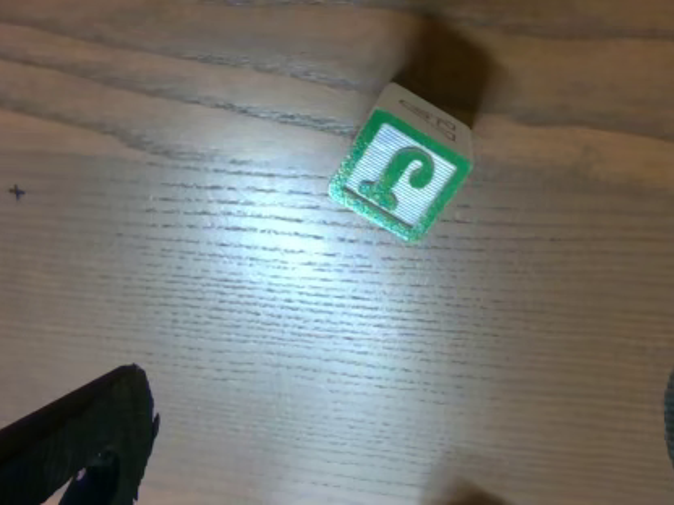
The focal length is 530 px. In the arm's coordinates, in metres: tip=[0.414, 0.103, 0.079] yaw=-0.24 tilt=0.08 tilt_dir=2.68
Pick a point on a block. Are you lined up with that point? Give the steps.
Block: at (407, 165)
Spot straight below the gripper: (418, 250)
Error right in the picture ≈ -0.003 m
Error up in the picture ≈ 0.026 m
Picture right, in the arm's axes = (cos(yaw), sin(yaw)) = (cos(-0.24), sin(-0.24)) = (0.971, -0.238)
Picture up, in the arm's axes = (-sin(yaw), cos(yaw)) = (0.238, 0.971)
Move = error right · picture right + error up · picture up = -0.003 · (0.971, -0.238) + 0.026 · (0.238, 0.971) = (0.003, 0.026) m
New position = tip + move = (0.414, 0.103) + (0.003, 0.026) = (0.417, 0.129) m
Length of the move = √(0.003² + 0.026²) = 0.026 m
Lined up (within 0.02 m)? 0.026 ≥ 0.02, so no
